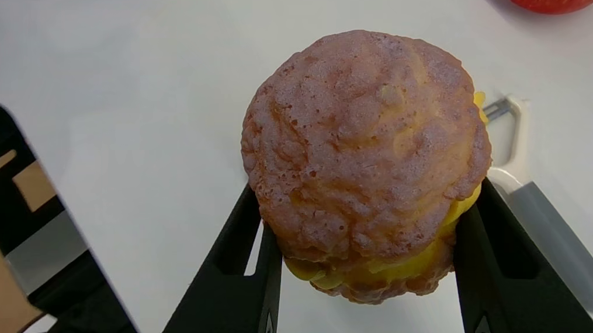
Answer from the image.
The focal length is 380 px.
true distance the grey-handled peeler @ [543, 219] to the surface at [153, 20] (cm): 33
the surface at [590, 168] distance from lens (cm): 25
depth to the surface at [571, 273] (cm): 22
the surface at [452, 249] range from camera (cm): 11
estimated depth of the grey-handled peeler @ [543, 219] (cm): 23
